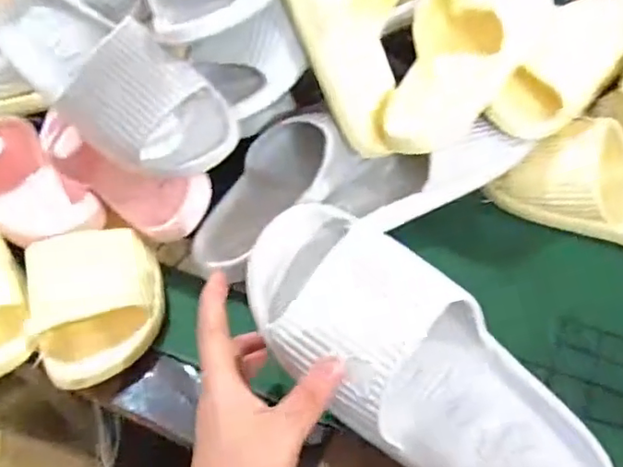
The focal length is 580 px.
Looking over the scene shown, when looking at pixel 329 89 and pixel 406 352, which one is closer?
pixel 406 352

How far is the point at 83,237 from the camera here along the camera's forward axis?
509mm

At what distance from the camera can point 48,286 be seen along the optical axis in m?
0.498

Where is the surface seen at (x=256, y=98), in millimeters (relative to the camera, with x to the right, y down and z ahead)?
(-51, -123, 535)

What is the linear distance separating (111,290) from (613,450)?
0.421m

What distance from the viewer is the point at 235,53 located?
54.7 centimetres

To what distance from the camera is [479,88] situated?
0.539 meters

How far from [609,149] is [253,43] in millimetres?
347

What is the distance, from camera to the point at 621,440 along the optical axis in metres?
0.410

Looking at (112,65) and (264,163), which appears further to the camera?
(264,163)

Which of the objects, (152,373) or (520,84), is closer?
(152,373)

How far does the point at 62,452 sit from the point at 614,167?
57.7 cm

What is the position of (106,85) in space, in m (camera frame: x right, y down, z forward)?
(-0.170, -0.122, 0.483)

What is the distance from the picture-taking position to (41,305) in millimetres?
495

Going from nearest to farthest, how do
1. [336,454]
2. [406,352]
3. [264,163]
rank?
[406,352] → [336,454] → [264,163]

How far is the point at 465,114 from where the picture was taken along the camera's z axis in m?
0.541

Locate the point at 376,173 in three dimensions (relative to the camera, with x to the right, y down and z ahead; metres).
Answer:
(0.065, -0.061, 0.597)

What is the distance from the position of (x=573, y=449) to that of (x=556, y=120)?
319 millimetres

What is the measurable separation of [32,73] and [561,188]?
50.0cm

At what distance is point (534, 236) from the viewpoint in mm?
560

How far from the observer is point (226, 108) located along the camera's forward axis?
51.8 cm

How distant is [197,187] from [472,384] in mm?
294

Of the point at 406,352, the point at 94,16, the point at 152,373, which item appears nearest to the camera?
the point at 406,352
